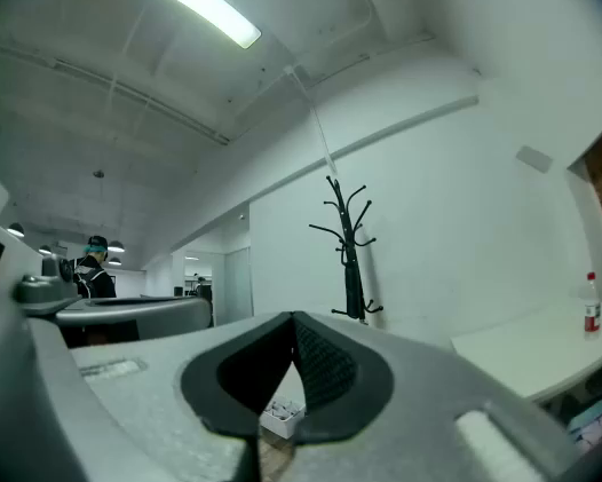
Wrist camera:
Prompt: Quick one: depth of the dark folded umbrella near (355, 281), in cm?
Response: 79.7

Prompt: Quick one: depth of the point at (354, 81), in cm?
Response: 128.6

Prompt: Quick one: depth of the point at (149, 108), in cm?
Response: 149.3

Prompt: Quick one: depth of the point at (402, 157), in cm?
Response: 106.0

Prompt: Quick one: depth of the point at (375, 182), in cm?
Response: 116.1

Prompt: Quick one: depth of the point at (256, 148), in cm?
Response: 203.8

